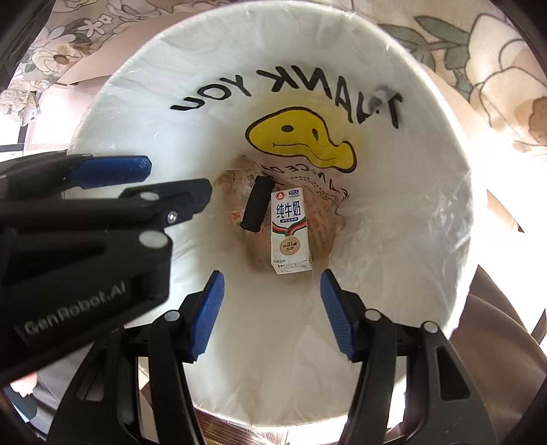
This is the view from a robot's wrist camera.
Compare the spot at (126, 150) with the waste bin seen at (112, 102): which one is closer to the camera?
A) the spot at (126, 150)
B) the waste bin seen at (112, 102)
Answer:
B
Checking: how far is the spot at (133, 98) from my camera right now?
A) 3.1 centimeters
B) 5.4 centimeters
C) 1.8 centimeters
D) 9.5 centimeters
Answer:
D
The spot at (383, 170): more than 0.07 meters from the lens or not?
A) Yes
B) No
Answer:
A
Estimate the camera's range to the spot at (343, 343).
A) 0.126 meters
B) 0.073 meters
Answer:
B
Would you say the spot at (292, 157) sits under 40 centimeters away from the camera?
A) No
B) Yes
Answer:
B
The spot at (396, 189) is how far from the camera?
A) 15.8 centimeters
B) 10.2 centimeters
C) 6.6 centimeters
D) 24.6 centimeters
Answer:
B
